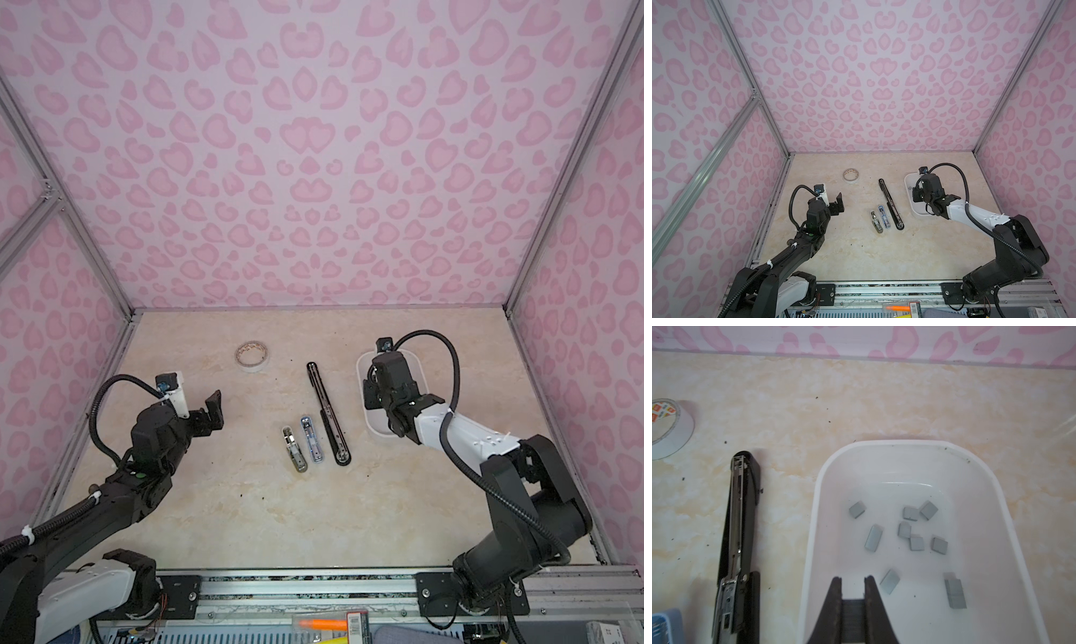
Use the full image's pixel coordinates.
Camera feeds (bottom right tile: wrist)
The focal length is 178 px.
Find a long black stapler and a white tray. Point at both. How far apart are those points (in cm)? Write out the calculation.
Long black stapler: at (739, 546), depth ≈ 18.6 cm
White tray: at (818, 480), depth ≈ 16.6 cm
Difference across the image ≈ 10.8 cm
Depth difference = 18.6 - 16.6 = 2.0 cm
Straight-line distance = sqrt(difference across the image^2 + depth difference^2) = sqrt(10.8^2 + 2.0^2) = 11.0 cm
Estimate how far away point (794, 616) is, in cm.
18.2
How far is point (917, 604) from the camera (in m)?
0.177
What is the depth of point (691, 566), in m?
0.205
